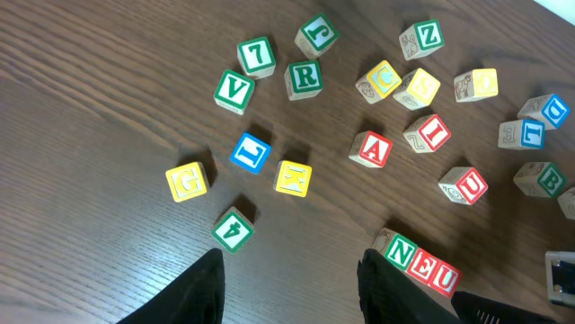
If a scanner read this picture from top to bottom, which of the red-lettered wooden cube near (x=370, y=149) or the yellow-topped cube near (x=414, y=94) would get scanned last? the red-lettered wooden cube
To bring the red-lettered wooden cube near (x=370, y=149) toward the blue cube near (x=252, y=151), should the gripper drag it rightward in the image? no
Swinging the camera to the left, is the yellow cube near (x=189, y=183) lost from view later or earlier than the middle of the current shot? later
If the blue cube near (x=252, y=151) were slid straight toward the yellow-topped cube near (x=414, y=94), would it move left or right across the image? right
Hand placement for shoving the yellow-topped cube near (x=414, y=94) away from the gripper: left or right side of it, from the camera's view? left
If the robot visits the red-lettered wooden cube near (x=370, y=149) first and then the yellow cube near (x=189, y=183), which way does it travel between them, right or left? left
